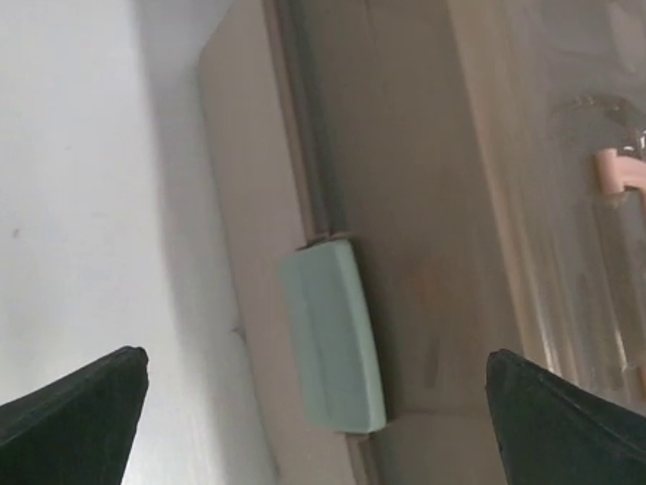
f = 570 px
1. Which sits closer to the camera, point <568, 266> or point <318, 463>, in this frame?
Point <568, 266>.
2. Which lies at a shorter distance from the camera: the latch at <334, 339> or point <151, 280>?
The latch at <334, 339>.
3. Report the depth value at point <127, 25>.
36.9cm.
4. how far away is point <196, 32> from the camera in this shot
39.8cm.
